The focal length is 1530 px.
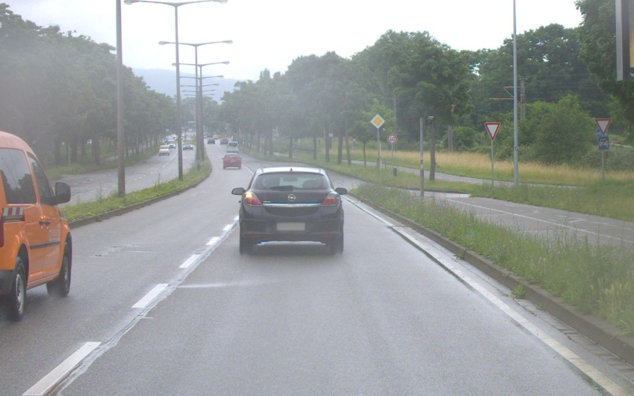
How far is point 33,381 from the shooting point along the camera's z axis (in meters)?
10.3

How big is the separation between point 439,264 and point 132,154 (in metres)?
31.0

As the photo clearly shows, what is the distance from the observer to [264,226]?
23.7m

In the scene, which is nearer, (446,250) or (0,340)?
(0,340)

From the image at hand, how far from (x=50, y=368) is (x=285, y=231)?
12.9m

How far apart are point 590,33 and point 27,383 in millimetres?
55107

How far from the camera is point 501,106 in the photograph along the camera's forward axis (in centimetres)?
6042

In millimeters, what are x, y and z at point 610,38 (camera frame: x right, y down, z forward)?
(11958, -6465, 62087)

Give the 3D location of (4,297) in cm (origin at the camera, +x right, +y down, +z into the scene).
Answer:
(-266, 84, 1308)

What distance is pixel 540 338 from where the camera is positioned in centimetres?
1265

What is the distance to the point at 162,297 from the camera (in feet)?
54.2

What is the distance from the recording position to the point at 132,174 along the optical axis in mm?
51464

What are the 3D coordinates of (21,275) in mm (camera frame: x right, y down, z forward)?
(-2656, 692, 13815)

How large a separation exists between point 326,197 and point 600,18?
40934 millimetres

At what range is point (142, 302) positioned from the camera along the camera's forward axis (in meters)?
15.8

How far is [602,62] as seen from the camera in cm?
6592

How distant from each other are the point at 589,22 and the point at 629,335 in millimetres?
52720

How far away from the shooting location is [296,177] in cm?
2389

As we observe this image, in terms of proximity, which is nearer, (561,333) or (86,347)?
(86,347)

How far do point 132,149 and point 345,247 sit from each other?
28.5 m

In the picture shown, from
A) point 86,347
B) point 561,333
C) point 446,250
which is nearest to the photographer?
point 86,347

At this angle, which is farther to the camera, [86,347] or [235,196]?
[235,196]

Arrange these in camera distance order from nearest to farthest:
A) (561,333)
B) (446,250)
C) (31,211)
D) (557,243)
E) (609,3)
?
(561,333)
(31,211)
(557,243)
(446,250)
(609,3)
